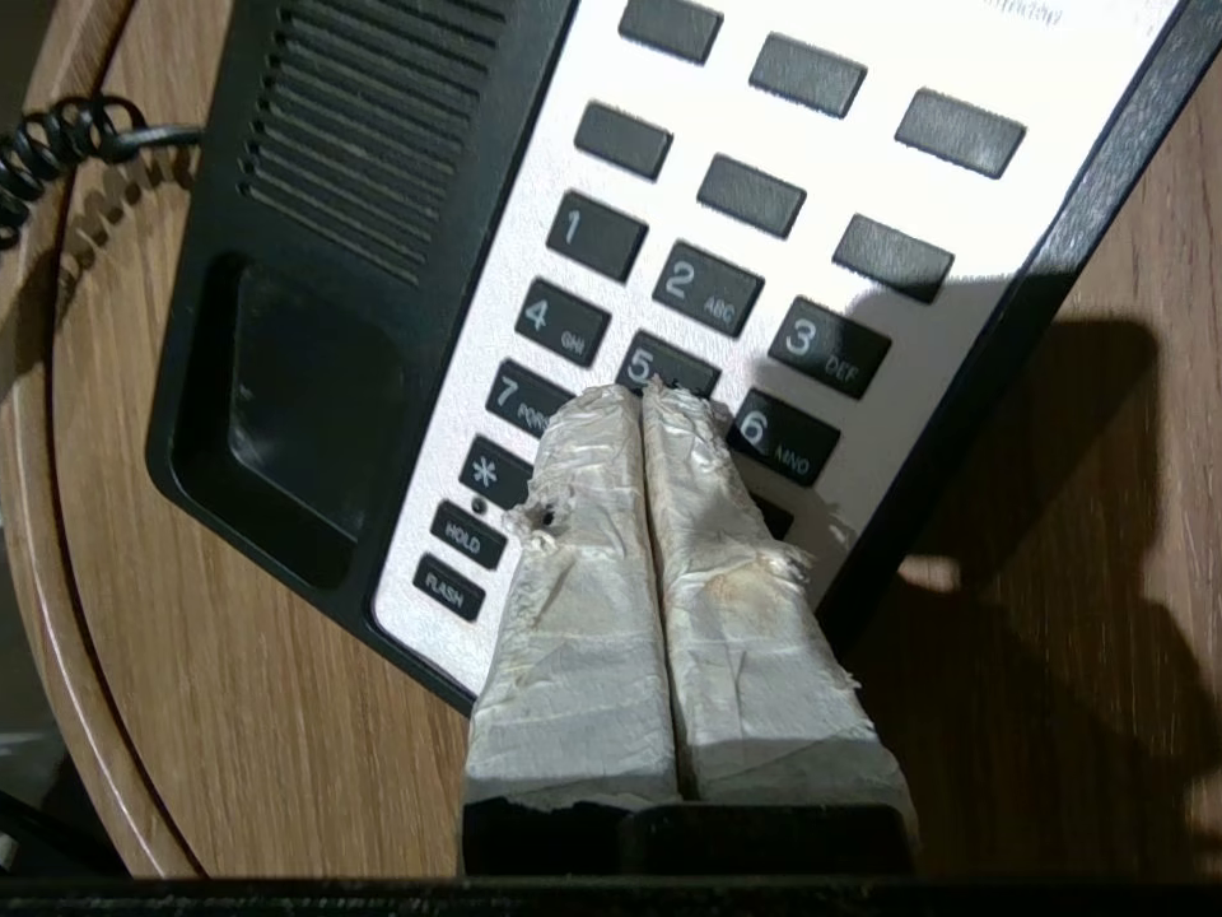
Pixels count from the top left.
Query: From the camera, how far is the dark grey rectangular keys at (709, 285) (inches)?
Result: 4.7 in
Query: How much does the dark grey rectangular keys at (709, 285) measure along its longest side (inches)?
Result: 0.6 in
